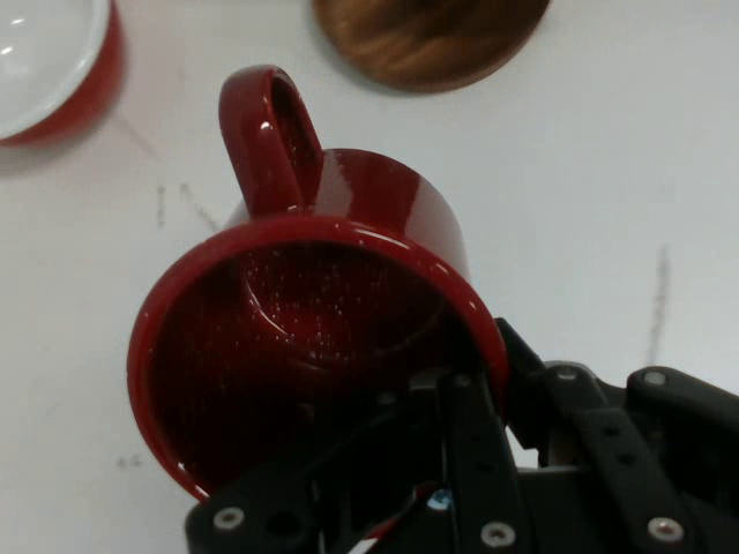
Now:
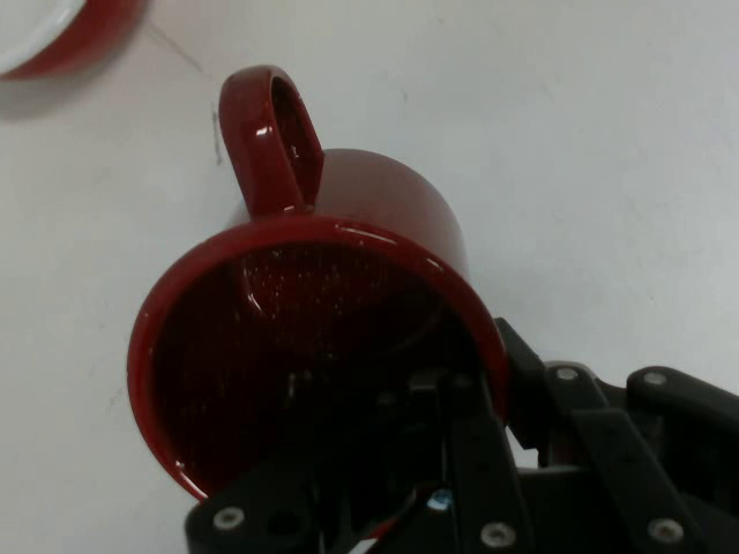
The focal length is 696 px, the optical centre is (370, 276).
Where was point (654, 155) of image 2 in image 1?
[483, 246]
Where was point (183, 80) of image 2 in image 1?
[138, 161]
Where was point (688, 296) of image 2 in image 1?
hidden
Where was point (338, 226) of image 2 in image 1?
moved
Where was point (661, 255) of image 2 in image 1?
hidden
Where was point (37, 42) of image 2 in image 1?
[31, 122]
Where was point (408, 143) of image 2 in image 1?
hidden
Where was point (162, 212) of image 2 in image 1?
[108, 262]
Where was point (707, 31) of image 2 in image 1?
[522, 164]
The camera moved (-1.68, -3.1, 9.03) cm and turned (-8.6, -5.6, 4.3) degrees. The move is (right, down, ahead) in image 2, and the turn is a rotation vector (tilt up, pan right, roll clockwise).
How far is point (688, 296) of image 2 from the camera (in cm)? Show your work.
Same point in image 1: hidden, so can't triangulate
Estimated depth ~ 27.7 cm
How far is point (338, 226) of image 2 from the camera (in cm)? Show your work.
Same point in image 1: it moved, so can't triangulate
Estimated depth ~ 14.7 cm
